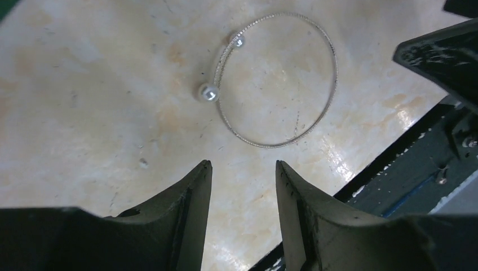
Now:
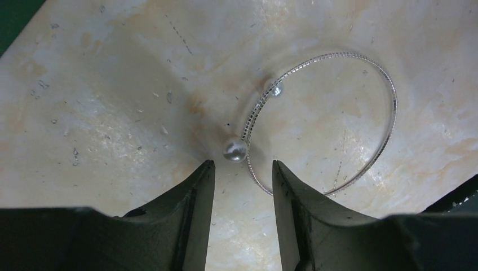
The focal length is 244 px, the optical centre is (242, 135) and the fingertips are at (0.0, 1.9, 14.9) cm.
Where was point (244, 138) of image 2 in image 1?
[215, 83]
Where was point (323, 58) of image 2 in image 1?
[274, 16]
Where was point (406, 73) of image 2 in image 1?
[341, 35]
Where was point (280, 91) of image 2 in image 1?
[243, 43]
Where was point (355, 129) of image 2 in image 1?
[307, 82]
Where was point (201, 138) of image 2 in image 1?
[180, 85]
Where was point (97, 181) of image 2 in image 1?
[91, 122]
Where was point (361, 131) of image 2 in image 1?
[311, 84]
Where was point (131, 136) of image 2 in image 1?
[121, 82]
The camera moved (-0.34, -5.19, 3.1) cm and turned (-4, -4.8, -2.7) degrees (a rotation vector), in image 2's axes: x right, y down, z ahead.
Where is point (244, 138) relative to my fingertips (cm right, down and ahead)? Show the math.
Same point in image 1: (215, 83)
Lens distortion: small
With the camera's turn undone = (215, 83) rotated by (4, 4.8, 2.7) degrees = (238, 64)
Disparity in y = 64 − 138 = -74 px
Pixels from centre = 64 − 135 = -71 px
Depth = (focal length × move down − pixels from centre × move ahead) / disparity = (244 × (-5.19) − (-71) × 3.1) / (-74) = (-1266.36 − (-220.1)) / (-74) = -1046.26 / (-74) = 14.1 cm
Right of the camera = (x − centre x) × depth / focal length = (244 − 242) × 14.1 / 244 = 0.1 cm
Down from the camera = (y − centre y) × depth / focal length = (138 − 135) × 14.1 / 244 = 0.2 cm
Offset = (right, down, depth) − fingertips = (0.1, 0.2, 14.1) − (0.0, 1.9, 14.9) = (0.1, -1.7, -0.8) cm
Between the fingers? maybe
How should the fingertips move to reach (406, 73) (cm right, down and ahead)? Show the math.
Same point in image 1: (341, 35)
Lens distortion: small
With the camera's turn undone = (341, 35) rotated by (4, 4.8, 2.7) degrees = (375, 16)
Disparity in y = 16 − 73 = -57 px
Pixels from centre = 16 − 135 = -119 px
Depth = (focal length × move down − pixels from centre × move ahead) / disparity = (244 × (-5.19) − (-119) × 3.1) / (-57) = (-1266.36 − (-368.9)) / (-57) = -897.46 / (-57) = 15.7 cm
Right of the camera = (x − centre x) × depth / focal length = (406 − 242) × 15.7 / 244 = 10.6 cm
Down from the camera = (y − centre y) × depth / focal length = (73 − 135) × 15.7 / 244 = -4.0 cm
Offset = (right, down, depth) − fingertips = (10.6, -4.0, 15.7) − (0.0, 1.9, 14.9) = (10.6, -5.9, 0.8) cm
Between the fingers? no
